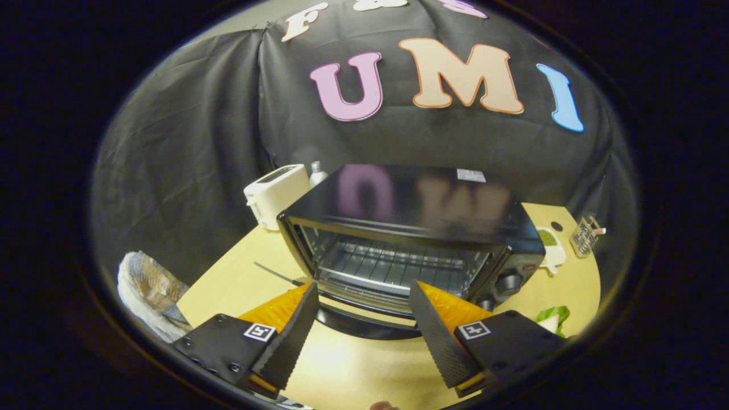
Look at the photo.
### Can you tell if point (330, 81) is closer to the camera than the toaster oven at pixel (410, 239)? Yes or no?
no

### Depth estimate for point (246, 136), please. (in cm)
63.2 centimetres

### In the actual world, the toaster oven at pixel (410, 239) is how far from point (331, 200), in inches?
5.1 inches

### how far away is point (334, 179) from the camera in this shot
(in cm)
32.4 centimetres

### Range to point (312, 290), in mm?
129 millimetres

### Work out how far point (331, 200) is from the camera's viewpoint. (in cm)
25.5 centimetres

